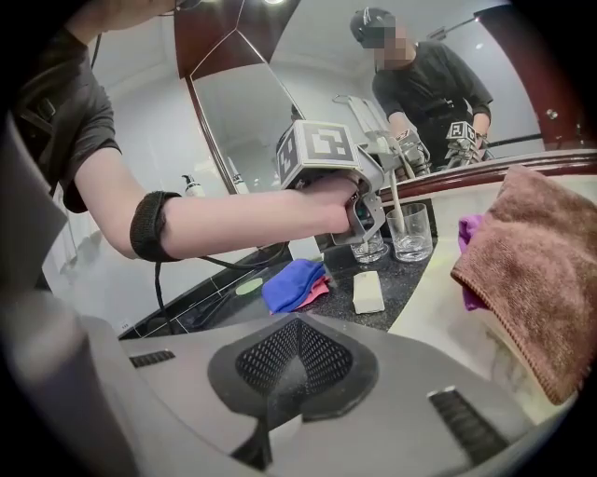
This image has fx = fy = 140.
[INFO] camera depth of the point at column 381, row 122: 96 centimetres.
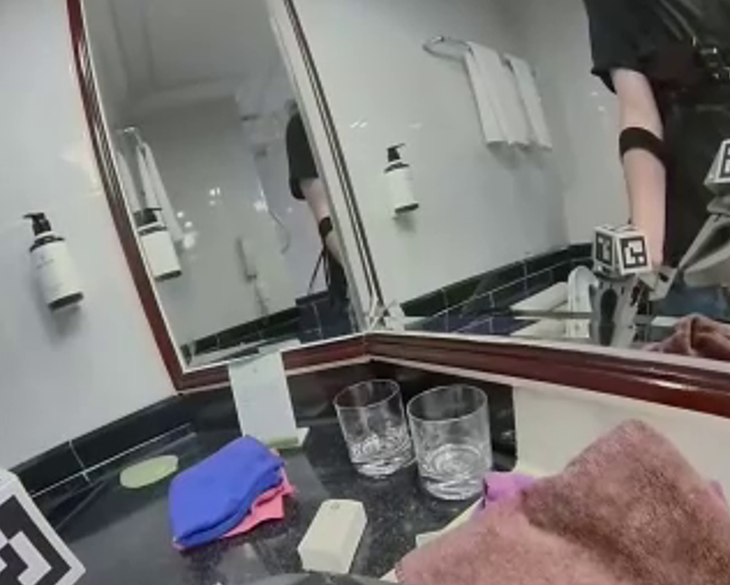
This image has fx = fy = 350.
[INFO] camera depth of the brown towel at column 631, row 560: 10 centimetres.
